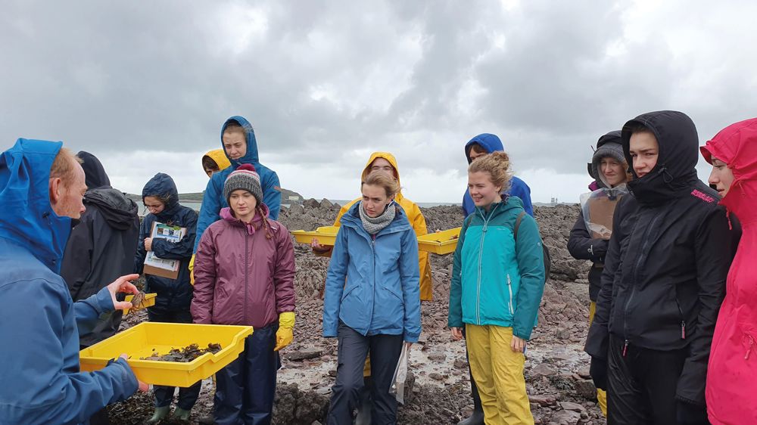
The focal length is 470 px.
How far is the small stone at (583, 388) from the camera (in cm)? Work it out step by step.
Opposite edges: (574, 389), (596, 389)
True size ≈ 21.8 cm
Apparent size = 596 - 574 = 22 px
Depth = focal length × true size / apparent size = 470 × 21.8 / 22 = 465.7 cm
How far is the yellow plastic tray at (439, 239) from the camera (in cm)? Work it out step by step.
Opposite edges: (417, 241), (460, 233)
True size ≈ 36.8 cm
Apparent size = √((460 - 417)² + (241 - 233)²) = 44 px
Depth = focal length × true size / apparent size = 470 × 36.8 / 44 = 393.1 cm
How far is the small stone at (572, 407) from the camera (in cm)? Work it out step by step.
Opposite edges: (559, 404), (586, 409)
True size ≈ 25.3 cm
Apparent size = √((586 - 559)² + (409 - 404)²) = 27 px
Depth = focal length × true size / apparent size = 470 × 25.3 / 27 = 440.4 cm
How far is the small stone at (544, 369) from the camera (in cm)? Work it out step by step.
Opposite edges: (531, 371), (557, 372)
True size ≈ 29.2 cm
Apparent size = √((557 - 531)² + (372 - 371)²) = 26 px
Depth = focal length × true size / apparent size = 470 × 29.2 / 26 = 527.8 cm
